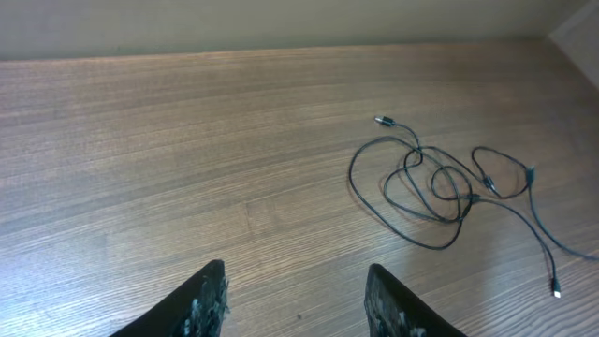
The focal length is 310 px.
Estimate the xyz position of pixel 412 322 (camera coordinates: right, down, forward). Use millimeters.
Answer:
(23, 31, 60)

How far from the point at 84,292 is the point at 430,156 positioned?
519mm

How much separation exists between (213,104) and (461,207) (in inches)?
16.81

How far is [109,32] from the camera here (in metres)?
0.441

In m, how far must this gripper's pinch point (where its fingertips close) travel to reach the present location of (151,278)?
0.304

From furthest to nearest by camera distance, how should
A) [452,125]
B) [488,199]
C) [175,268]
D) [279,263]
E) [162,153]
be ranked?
[452,125]
[488,199]
[162,153]
[279,263]
[175,268]

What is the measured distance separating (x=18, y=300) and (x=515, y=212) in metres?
0.684

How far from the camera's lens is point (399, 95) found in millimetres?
580

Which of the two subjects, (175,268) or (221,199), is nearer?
(175,268)

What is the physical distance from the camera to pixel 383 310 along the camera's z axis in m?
0.077

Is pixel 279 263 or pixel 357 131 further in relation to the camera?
pixel 357 131

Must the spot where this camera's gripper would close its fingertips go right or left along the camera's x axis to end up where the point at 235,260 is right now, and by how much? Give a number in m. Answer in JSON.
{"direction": "left", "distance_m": 0.077}

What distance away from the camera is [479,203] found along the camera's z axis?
501mm

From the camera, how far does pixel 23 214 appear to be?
33.4 cm

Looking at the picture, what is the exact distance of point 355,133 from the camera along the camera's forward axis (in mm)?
507

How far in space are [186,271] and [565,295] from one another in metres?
0.553

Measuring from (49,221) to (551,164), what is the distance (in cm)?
82.6

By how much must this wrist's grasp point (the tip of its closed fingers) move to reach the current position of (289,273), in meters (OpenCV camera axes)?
(-0.012, 0.096, 0.279)

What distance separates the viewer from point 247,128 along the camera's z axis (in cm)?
46.0

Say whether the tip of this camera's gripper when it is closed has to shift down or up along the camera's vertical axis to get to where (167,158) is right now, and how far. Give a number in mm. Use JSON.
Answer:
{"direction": "up", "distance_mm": 48}

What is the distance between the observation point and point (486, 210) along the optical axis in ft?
1.635

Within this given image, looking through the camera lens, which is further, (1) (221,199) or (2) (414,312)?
(1) (221,199)

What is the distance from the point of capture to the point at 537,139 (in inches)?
24.48

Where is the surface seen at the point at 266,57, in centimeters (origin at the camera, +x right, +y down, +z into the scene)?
(-6.0, -19.9, 54.0)

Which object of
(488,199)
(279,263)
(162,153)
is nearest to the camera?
(279,263)

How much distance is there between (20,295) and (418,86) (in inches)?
26.35

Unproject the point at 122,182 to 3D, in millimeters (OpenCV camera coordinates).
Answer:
(-222, 16, 377)
